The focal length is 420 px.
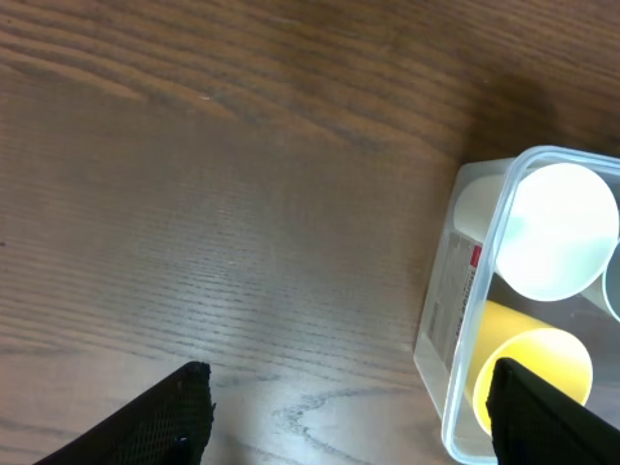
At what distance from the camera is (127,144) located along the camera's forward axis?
0.28 metres

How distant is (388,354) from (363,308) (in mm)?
44

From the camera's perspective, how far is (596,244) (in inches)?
9.02

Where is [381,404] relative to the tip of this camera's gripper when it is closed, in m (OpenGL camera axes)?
(0.052, -0.105, -0.238)

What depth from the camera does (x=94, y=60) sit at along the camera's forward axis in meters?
0.27

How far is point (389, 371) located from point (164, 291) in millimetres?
181

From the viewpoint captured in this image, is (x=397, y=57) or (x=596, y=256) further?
(x=397, y=57)

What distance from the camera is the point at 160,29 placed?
0.27 metres

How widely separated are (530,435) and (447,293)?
0.24 meters

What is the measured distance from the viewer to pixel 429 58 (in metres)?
0.29

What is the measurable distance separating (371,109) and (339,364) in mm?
192

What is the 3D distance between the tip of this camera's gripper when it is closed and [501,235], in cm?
15.5

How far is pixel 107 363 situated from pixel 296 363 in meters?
0.14

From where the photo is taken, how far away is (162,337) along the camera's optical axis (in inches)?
12.24

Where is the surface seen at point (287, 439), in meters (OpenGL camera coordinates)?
(-0.017, -0.164, -0.333)

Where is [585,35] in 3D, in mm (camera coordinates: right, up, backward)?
(201, 144, -289)

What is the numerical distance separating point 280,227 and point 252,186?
35mm

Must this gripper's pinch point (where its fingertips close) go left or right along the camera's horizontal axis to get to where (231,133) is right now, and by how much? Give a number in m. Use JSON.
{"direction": "left", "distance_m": 0.058}

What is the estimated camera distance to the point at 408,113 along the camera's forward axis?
0.29m

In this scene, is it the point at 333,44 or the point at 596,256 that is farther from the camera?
the point at 333,44

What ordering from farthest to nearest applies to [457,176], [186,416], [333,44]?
[457,176] > [333,44] > [186,416]

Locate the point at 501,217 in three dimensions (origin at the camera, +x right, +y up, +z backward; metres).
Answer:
(0.100, 0.008, -0.212)

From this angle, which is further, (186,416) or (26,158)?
(26,158)

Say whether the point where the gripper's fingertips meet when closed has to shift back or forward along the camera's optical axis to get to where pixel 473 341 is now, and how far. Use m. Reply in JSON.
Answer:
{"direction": "forward", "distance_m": 0.127}

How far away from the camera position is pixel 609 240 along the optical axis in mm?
228

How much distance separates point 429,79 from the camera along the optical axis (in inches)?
11.36

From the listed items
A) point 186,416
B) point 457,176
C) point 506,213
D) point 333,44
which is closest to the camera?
point 186,416
